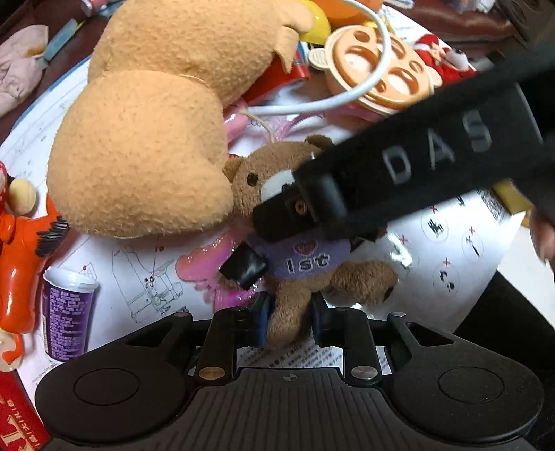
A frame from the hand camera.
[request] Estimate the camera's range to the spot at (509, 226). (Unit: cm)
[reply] 20.8 cm.
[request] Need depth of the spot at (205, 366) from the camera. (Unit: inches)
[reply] 2.5 in.
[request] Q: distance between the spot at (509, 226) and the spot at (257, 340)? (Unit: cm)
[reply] 28.2 cm.
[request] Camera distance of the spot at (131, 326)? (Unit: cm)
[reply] 15.7 cm.
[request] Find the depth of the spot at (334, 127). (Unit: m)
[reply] 0.215 m.
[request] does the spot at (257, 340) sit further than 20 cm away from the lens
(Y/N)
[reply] N.
